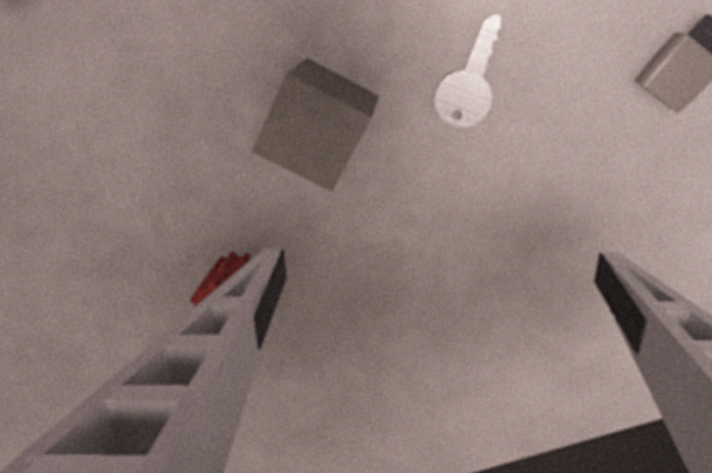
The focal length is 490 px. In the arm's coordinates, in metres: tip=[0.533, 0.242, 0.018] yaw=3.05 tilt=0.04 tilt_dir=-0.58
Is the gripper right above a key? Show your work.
Key: at (469, 81)
Spot straight below the gripper: (434, 166)
Gap right in the picture ≈ 0.011 m
Gap up in the picture ≈ 0.033 m
Picture right, in the arm's axes = (cos(yaw), sin(yaw)) = (cos(3.05), sin(3.05)) = (-0.996, 0.091)
Picture up, in the arm's axes = (-sin(yaw), cos(yaw)) = (-0.091, -0.996)
Move = gap right × picture right + gap up × picture up = 0.011 × (-0.996, 0.091) + 0.033 × (-0.091, -0.996) = (-0.014, -0.032) m
New position = tip + move = (0.533, 0.242) + (-0.014, -0.032) = (0.519, 0.210) m
Length of the move = √((-0.014)² + (-0.032)²) = 0.035 m
Lined up (within 0.02 m)? 0.035 ≥ 0.02, so no
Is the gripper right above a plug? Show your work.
Plug: at (687, 63)
Spot straight below the gripper: (434, 166)
Gap right in the picture ≈ 0.082 m
Gap up in the picture ≈ 0.042 m
Picture right, in the arm's axes = (cos(yaw), sin(yaw)) = (cos(3.05), sin(3.05)) = (-0.996, 0.091)
Picture up, in the arm's axes = (-sin(yaw), cos(yaw)) = (-0.091, -0.996)
Move = gap right × picture right + gap up × picture up = 0.082 × (-0.996, 0.091) + 0.042 × (-0.091, -0.996) = (-0.085, -0.034) m
New position = tip + move = (0.533, 0.242) + (-0.085, -0.034) = (0.448, 0.208) m
Length of the move = √((-0.085)² + (-0.034)²) = 0.092 m
Lined up (within 0.02 m)? 0.092 ≥ 0.02, so no
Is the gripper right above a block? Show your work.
Block: at (315, 123)
Spot straight below the gripper: (434, 166)
Gap right in the picture ≈ -0.039 m
Gap up in the picture ≈ 0.024 m
Picture right, in the arm's axes = (cos(yaw), sin(yaw)) = (cos(3.05), sin(3.05)) = (-0.996, 0.091)
Picture up, in the arm's axes = (-sin(yaw), cos(yaw)) = (-0.091, -0.996)
Move = gap right × picture right + gap up × picture up = -0.039 × (-0.996, 0.091) + 0.024 × (-0.091, -0.996) = (0.037, -0.027) m
New position = tip + move = (0.533, 0.242) + (0.037, -0.027) = (0.570, 0.215) m
Length of the move = √(0.037² + (-0.027)²) = 0.046 m
Lined up (within 0.02 m)? 0.046 ≥ 0.02, so no
